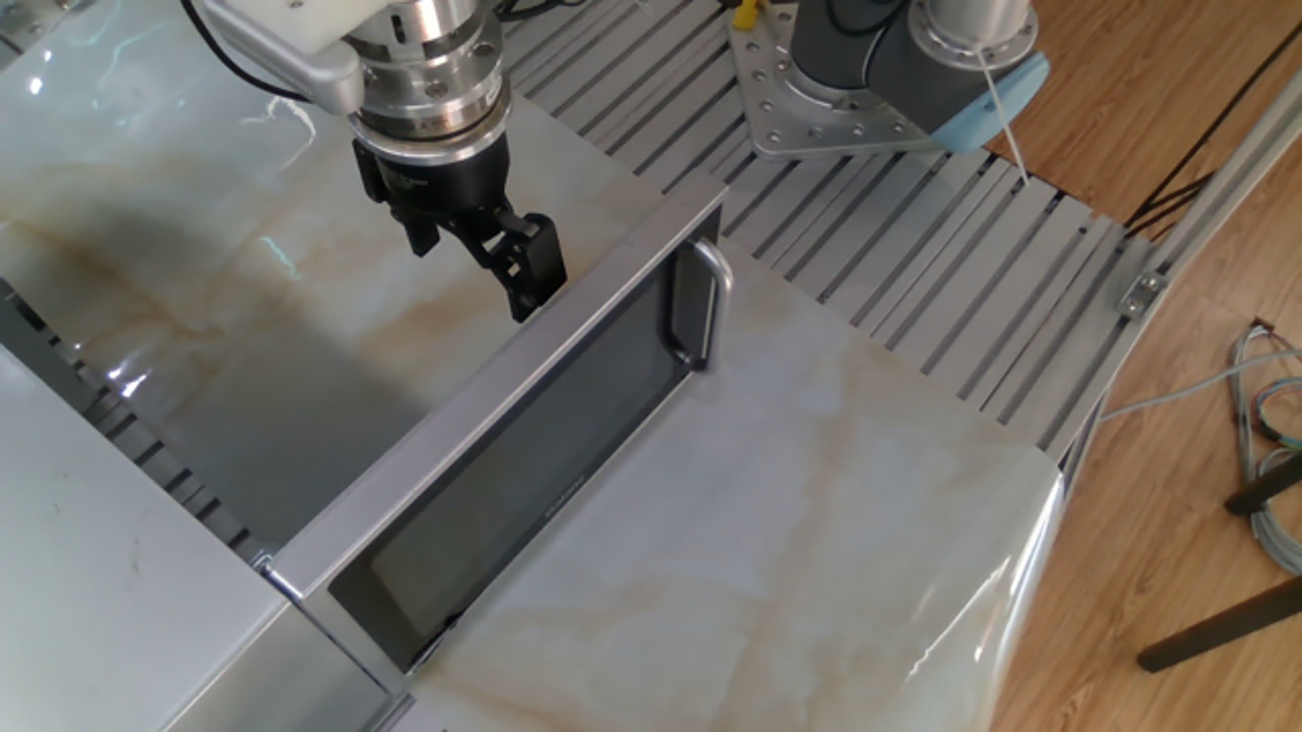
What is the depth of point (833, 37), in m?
0.94
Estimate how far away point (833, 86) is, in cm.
99.4
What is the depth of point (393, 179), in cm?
52.2
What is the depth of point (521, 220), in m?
0.55
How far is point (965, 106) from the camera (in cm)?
86.1
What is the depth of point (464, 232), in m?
0.57
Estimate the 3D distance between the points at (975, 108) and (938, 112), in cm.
3.7
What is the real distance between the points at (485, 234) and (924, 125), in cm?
52.5
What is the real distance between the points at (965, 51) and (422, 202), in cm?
53.3
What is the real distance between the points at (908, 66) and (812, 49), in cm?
12.7
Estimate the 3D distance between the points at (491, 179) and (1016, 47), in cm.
53.3
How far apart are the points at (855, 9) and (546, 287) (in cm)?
51.0
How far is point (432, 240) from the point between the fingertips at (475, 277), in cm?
4.3
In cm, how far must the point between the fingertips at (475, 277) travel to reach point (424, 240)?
4.4
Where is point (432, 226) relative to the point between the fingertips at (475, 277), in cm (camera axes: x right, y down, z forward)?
-3.0, -3.6, 0.2
